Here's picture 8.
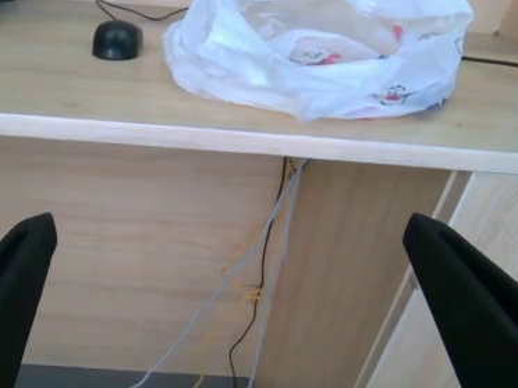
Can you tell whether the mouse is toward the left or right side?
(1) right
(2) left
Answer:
(2)
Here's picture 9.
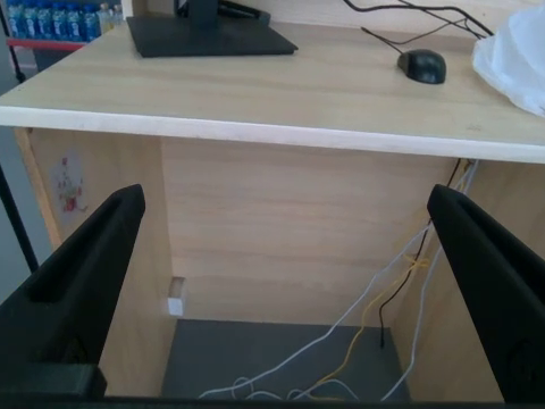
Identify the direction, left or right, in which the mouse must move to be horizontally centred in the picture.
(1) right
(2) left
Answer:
(2)
